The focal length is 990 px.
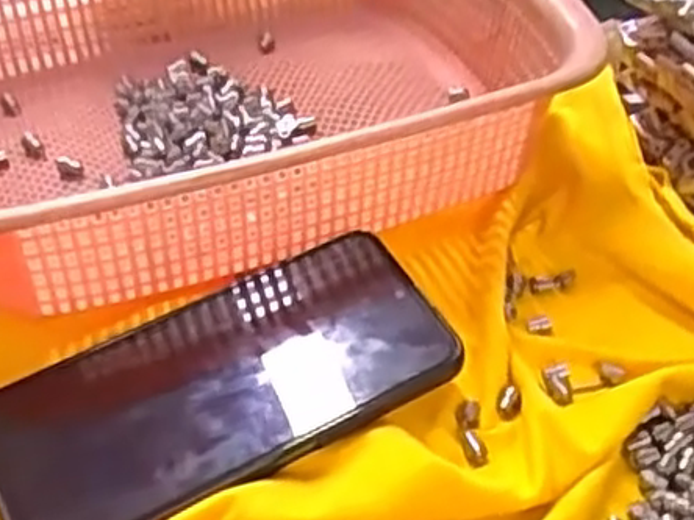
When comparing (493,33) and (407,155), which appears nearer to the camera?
(407,155)

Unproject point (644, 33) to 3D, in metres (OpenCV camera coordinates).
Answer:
(0.135, -0.102, 0.446)

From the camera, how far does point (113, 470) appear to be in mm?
329

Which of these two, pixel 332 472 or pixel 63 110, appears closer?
pixel 332 472

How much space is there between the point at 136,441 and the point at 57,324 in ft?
0.244

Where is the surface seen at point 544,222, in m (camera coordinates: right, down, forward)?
(0.087, -0.017, 0.435)

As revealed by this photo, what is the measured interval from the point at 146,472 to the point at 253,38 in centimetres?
28.0

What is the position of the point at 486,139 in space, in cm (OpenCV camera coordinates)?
(5.7, -4.9, 40.2)

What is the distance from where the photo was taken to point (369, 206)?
1.315 feet

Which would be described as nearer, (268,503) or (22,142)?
(268,503)

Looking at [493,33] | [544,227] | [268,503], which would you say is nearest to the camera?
[268,503]

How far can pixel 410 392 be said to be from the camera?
34.8cm

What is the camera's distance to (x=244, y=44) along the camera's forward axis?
0.534 metres

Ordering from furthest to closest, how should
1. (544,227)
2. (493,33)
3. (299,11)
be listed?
(299,11) > (493,33) > (544,227)

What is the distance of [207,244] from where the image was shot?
0.380m

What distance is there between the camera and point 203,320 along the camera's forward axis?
15.95 inches

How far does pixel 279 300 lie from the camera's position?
0.416 meters

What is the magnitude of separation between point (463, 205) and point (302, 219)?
9.1 cm

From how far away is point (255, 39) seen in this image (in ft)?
1.753

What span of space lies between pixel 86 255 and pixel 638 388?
20.6 cm

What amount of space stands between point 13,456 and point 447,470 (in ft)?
0.474

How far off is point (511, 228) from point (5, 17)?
10.60 inches

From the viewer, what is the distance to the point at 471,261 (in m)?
0.420
